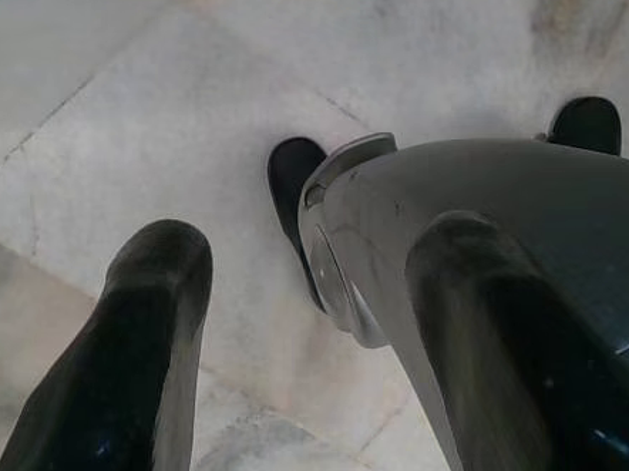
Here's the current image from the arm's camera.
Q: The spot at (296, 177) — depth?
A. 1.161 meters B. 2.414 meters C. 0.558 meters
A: C.
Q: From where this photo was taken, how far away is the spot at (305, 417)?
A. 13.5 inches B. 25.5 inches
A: B.
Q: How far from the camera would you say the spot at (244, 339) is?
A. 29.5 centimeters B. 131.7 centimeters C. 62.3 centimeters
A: C.
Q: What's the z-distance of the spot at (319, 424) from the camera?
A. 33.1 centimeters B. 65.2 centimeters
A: B.
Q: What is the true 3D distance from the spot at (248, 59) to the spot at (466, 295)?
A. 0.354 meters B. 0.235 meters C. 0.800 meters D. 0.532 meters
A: D.
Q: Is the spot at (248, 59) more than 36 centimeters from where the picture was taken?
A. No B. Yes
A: B.
